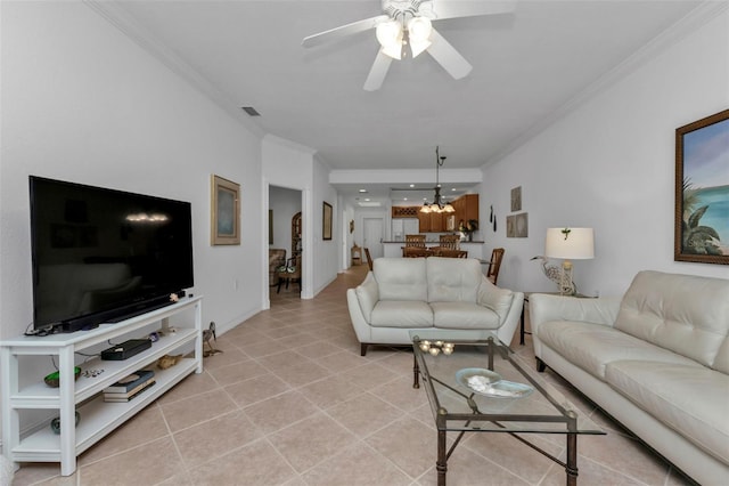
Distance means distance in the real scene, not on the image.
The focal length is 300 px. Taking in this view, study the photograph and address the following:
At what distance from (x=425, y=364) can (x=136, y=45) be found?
3104 millimetres

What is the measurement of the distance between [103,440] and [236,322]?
7.12ft

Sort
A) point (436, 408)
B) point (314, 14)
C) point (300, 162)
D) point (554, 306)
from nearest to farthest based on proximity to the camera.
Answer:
point (436, 408), point (314, 14), point (554, 306), point (300, 162)

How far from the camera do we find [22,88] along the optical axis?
1597 mm

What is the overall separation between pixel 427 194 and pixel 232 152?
6450 mm

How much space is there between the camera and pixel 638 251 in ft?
8.34

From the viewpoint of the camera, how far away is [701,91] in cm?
205

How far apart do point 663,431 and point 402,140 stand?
4.23 meters

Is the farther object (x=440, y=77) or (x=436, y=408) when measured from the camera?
(x=440, y=77)

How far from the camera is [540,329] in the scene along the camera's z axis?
7.90 ft

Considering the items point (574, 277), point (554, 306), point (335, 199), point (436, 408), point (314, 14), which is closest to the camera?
point (436, 408)

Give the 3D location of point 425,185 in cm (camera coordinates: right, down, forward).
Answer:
(143, -135, 707)

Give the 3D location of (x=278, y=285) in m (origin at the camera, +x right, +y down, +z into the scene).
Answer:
(-1.79, 0.89, 6.28)

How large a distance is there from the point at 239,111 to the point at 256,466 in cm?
355

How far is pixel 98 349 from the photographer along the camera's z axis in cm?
204

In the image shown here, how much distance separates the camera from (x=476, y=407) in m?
1.36

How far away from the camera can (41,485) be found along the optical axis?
138cm

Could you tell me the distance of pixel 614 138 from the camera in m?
2.79

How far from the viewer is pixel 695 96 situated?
6.85 feet

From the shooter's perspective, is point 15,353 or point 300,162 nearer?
point 15,353

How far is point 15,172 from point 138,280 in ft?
2.67

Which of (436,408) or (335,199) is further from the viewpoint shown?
(335,199)

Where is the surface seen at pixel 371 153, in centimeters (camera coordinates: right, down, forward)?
(13, -162, 544)
